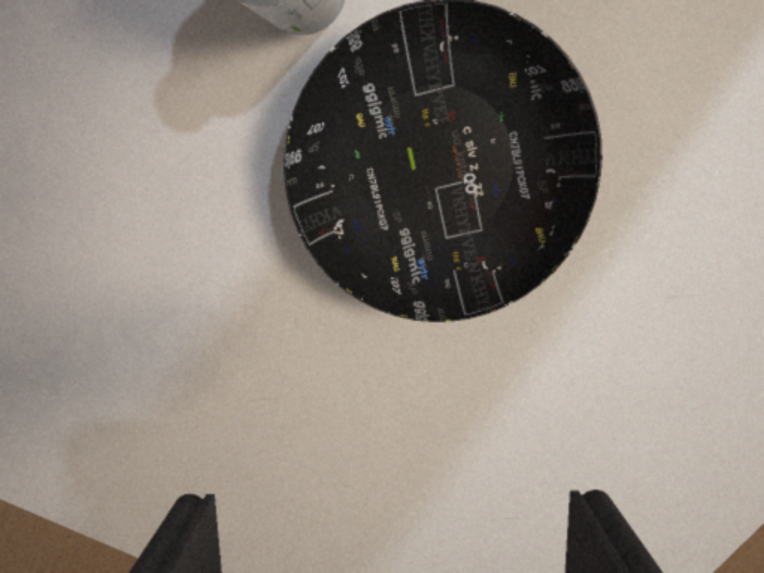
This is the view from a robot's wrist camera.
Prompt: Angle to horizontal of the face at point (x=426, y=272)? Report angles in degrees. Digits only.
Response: 44

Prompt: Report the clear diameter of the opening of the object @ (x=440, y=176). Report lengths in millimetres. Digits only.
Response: 172

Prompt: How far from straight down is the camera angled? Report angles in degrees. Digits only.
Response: 19

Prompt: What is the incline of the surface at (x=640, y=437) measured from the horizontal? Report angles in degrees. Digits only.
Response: 0

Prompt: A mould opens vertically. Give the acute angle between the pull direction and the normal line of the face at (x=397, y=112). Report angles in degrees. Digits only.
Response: 0

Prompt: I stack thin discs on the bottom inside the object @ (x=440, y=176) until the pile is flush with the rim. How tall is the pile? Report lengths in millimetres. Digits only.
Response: 48

